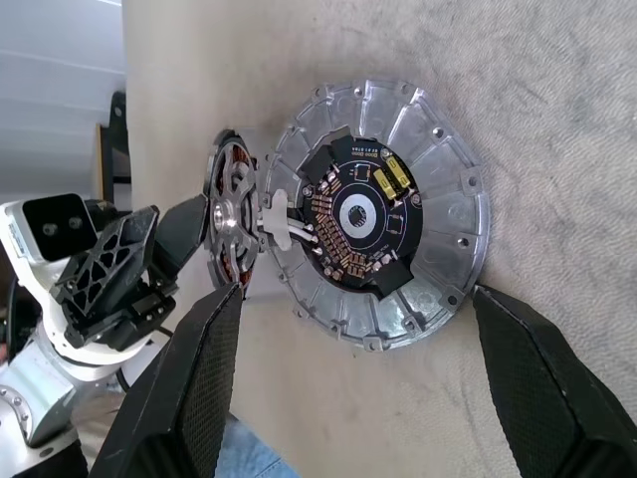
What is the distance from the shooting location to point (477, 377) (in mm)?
109

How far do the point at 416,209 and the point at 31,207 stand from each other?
21.8 cm

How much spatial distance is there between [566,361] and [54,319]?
0.755 feet

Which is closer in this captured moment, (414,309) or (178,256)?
(414,309)

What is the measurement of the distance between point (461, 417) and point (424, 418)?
15 mm

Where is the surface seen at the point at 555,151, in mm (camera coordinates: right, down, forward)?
(58, -20, 93)

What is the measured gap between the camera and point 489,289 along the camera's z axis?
0.325 ft

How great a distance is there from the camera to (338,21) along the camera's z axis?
0.160 metres

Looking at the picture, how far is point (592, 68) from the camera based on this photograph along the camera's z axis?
8.7 centimetres

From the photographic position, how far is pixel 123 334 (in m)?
0.211

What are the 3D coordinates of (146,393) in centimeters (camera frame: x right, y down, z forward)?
(-2.8, 2.7, 6.6)

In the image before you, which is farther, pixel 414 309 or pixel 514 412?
pixel 414 309

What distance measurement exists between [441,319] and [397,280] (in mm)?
17

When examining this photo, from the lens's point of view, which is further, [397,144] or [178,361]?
[397,144]

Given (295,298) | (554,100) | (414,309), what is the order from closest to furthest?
(554,100) < (414,309) < (295,298)

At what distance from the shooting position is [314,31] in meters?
0.176

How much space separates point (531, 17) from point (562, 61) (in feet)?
0.049

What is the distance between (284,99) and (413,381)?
0.148 meters

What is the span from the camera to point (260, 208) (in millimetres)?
158

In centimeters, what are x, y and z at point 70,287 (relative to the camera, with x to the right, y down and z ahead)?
(-12.5, 2.7, 19.9)

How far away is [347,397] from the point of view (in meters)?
0.164

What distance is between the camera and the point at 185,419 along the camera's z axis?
2.46 inches

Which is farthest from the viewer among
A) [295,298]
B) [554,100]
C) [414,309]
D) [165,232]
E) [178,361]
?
[165,232]
